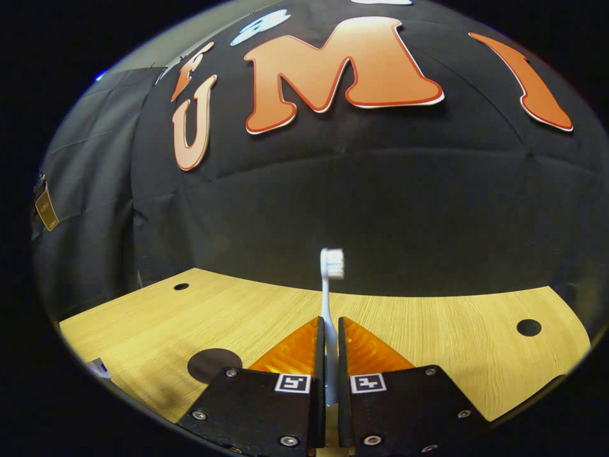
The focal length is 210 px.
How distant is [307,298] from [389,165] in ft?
1.073

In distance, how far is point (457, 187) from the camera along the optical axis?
23.7cm

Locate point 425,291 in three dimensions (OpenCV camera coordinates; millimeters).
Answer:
(221, 133, 310)

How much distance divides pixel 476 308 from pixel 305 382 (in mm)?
345

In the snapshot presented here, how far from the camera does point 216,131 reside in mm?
448

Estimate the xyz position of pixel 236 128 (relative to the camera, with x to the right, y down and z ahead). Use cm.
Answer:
(-16.5, -26.4, 40.6)

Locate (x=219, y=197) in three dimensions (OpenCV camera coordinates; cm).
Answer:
(-22.6, -9.4, 50.2)

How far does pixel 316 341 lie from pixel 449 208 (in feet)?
0.936

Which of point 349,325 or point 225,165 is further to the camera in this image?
point 225,165

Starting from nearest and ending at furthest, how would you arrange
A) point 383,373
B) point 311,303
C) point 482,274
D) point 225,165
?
point 383,373 < point 482,274 < point 311,303 < point 225,165

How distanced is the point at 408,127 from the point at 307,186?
211 mm

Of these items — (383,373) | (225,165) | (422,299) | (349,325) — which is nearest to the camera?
(383,373)

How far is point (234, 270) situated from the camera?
57.2 cm

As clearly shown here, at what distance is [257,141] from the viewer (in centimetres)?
38.6

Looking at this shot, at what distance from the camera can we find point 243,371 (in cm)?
6.5

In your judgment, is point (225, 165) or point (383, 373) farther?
point (225, 165)

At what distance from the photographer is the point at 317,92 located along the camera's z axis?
0.916ft

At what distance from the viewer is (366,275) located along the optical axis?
360mm

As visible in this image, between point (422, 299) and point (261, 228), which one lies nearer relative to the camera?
point (422, 299)

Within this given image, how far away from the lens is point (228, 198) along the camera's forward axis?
1.602 ft

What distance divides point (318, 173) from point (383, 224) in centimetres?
15.0

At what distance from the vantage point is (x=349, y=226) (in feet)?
1.141

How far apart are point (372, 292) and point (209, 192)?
499mm
